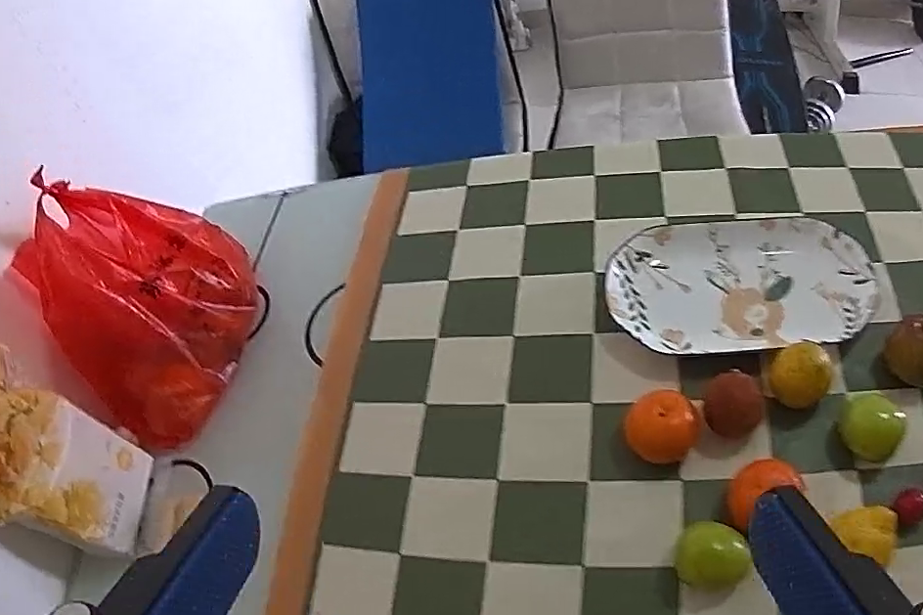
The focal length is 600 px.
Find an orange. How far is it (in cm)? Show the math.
Location: (661, 428)
Edge pixels: (638, 455), (685, 397)
Apparent size = sqrt((685 - 638)^2 + (455 - 397)^2) = 75 px
Actual size ≈ 6.0 cm
Depth = focal length * actual size / apparent size = 600 * 6.0 / 75 = 48.0 cm
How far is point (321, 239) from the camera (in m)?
0.748
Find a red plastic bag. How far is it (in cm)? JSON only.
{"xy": [151, 309], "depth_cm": 54.8}
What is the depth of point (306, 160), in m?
1.181
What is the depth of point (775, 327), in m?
0.524
